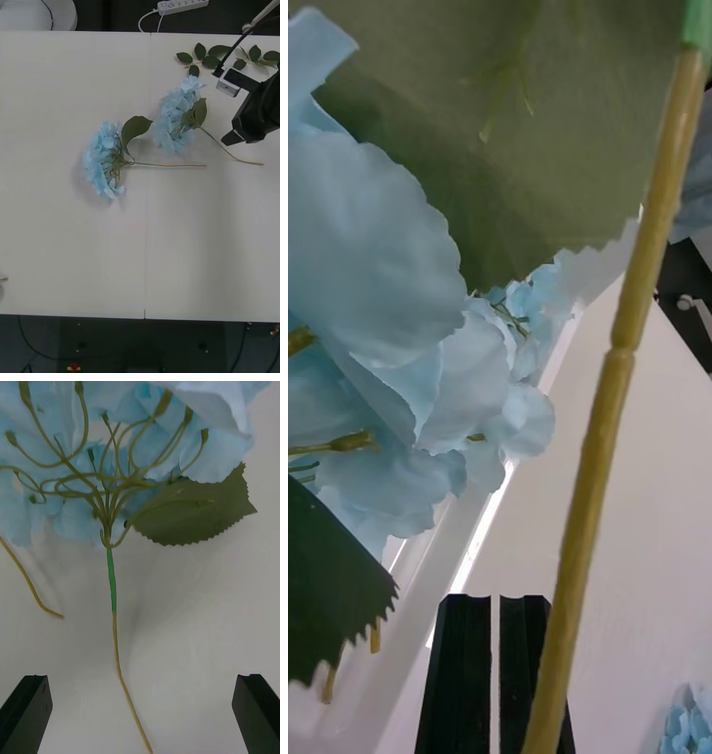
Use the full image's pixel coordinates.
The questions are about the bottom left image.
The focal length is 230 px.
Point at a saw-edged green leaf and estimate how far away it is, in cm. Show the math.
Location: (192, 512)
Opposite edges: (133, 525), (247, 494)
Apparent size = sqrt((247 - 133)^2 + (525 - 494)^2) = 118 px
Real size: about 9.7 cm
Distance from the camera = focal length * real size / apparent size = 230 * 9.7 / 118 = 18.9 cm
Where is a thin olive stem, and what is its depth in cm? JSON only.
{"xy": [113, 614], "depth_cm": 19.3}
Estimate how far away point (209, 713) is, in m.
0.188
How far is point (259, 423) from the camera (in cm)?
18.9
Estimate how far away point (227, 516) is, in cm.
18.8
